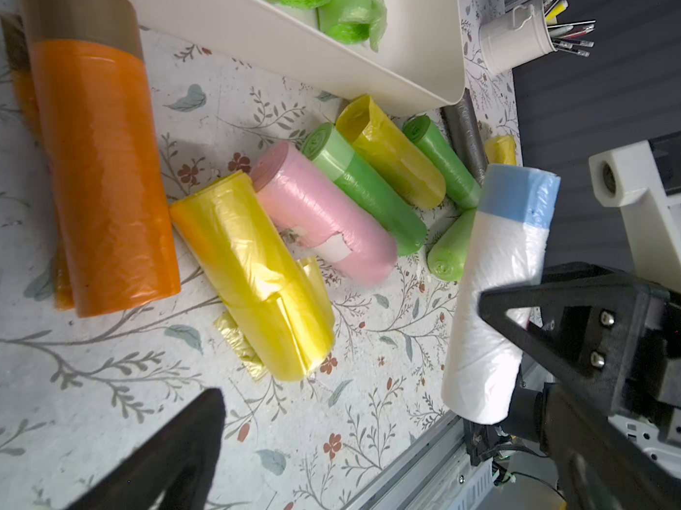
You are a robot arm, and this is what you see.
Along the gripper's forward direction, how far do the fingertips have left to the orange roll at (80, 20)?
0.110 m
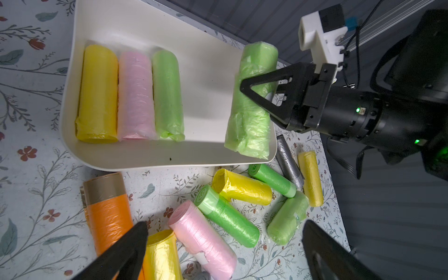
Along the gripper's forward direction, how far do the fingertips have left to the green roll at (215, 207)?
0.135 m
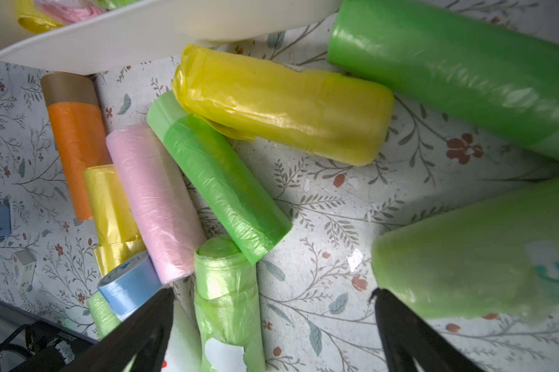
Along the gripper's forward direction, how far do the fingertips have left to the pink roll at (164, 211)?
0.087 m
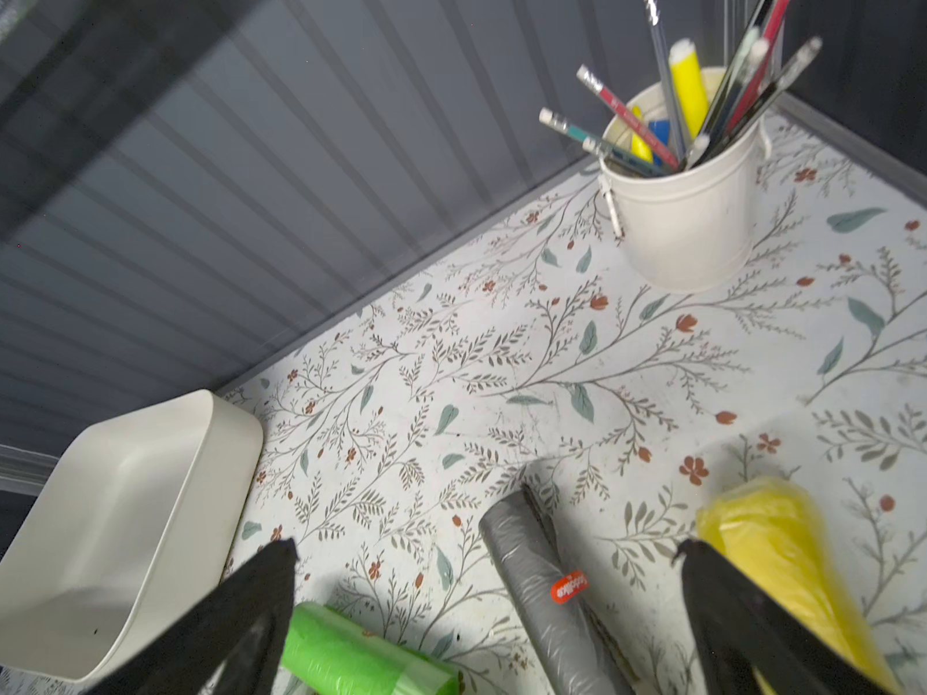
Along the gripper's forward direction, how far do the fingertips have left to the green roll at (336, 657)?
0.086 m
